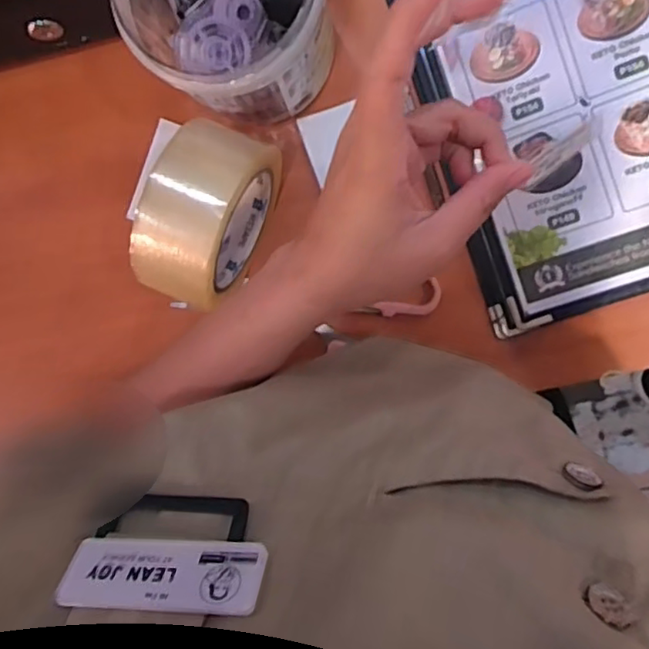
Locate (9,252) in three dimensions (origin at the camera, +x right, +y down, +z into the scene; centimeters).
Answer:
(-23.5, -5.4, 45.7)

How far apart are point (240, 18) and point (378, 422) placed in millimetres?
248

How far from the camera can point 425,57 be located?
0.409 metres

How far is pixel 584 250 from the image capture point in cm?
40.1

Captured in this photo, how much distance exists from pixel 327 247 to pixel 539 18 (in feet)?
0.819

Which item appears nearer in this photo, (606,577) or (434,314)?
(606,577)

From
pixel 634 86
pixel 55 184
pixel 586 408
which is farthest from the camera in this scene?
pixel 586 408

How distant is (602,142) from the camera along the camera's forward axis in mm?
393

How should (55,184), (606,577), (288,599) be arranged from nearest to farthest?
(288,599)
(606,577)
(55,184)

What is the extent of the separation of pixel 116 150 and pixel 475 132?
0.932 feet

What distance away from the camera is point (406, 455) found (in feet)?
0.848

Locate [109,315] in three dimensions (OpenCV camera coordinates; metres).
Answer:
(-0.160, -0.007, 0.454)

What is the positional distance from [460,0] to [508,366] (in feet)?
0.830

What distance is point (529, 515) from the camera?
0.250 m

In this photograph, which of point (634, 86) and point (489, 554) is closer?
point (489, 554)

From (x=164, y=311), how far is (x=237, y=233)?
84 millimetres

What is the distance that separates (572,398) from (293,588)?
125.3 cm

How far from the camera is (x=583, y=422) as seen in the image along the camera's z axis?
1332 millimetres

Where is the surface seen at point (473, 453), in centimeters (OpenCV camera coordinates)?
(6.3, 5.4, 25.8)

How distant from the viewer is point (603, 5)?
0.383 meters

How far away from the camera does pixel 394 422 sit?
0.912ft

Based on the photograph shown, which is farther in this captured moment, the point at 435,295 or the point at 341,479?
the point at 435,295

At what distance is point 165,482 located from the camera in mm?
255
